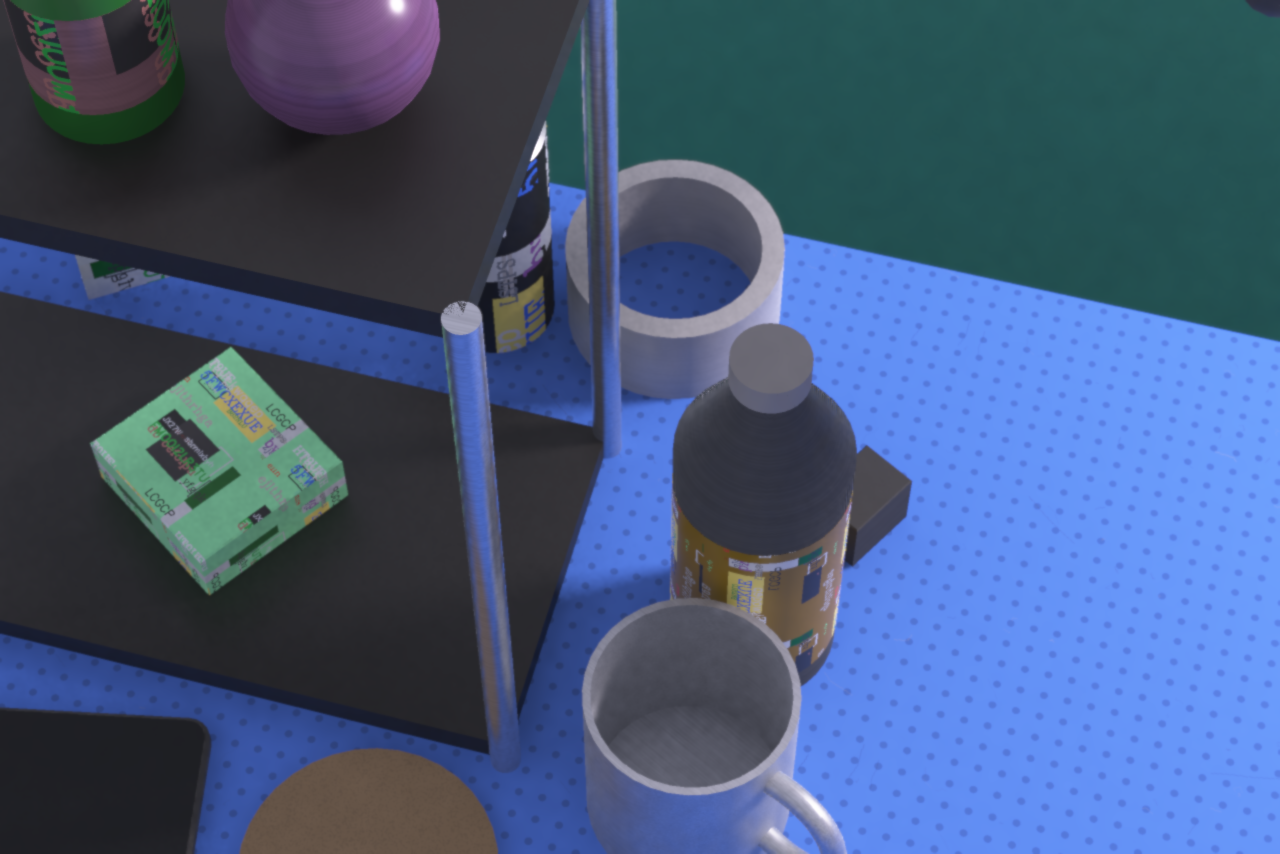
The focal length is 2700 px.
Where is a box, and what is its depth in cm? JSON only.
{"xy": [220, 470], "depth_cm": 111.6}
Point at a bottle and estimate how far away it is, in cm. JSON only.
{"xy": [765, 494], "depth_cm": 98.0}
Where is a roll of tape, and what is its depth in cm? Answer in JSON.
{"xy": [698, 220], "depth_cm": 121.3}
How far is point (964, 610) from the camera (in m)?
1.128
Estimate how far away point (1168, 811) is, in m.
1.080
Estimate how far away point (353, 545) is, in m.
1.130
